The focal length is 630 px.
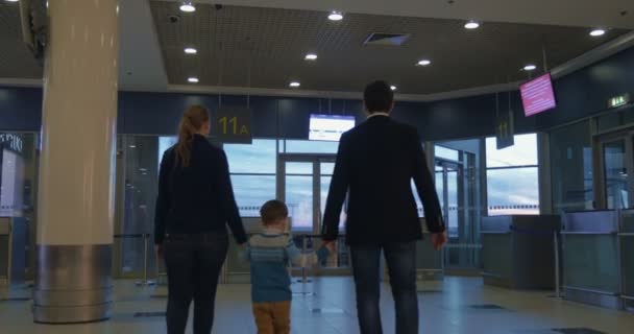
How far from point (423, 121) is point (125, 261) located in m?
6.79

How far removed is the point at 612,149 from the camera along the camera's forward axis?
9992mm

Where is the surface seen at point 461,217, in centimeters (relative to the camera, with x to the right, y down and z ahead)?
(308, 108, 1335)

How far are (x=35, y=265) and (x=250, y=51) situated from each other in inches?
212

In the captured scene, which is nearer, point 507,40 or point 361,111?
point 507,40

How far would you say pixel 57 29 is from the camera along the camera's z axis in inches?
223

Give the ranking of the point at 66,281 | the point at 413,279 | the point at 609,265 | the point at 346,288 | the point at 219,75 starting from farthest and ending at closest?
the point at 219,75
the point at 346,288
the point at 609,265
the point at 66,281
the point at 413,279

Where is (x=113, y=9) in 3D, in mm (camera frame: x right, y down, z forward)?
(-1915, -1474, 5883)

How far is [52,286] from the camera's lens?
5.38 m

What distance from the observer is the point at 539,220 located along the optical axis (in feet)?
31.3

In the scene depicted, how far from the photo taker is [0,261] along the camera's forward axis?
9.64 m

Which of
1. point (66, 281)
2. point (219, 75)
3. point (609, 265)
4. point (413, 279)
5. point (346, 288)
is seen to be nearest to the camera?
point (413, 279)

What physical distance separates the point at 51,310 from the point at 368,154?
3779 millimetres

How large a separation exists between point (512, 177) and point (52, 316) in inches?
379

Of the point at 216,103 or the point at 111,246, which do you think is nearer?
the point at 111,246

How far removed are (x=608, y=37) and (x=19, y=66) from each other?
9.59 metres

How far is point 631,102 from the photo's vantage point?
9.23 m

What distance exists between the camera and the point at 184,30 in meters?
8.92

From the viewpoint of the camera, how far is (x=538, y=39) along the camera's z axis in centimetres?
937

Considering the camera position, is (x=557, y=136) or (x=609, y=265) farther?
(x=557, y=136)

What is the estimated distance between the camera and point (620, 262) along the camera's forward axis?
666 cm

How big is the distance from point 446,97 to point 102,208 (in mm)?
9177

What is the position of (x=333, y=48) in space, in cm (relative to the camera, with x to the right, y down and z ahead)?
(25, -186, 983)
